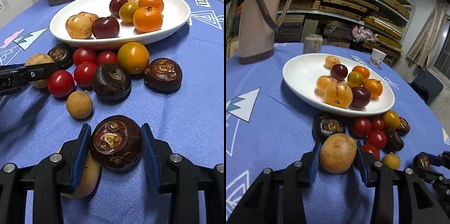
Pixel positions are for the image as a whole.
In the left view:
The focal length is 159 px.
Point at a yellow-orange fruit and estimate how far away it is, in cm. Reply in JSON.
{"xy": [133, 57], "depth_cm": 16.6}
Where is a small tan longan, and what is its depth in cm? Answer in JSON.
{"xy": [79, 104], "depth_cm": 14.8}
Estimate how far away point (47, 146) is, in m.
0.14
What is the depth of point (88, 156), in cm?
10.8
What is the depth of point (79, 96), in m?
0.15
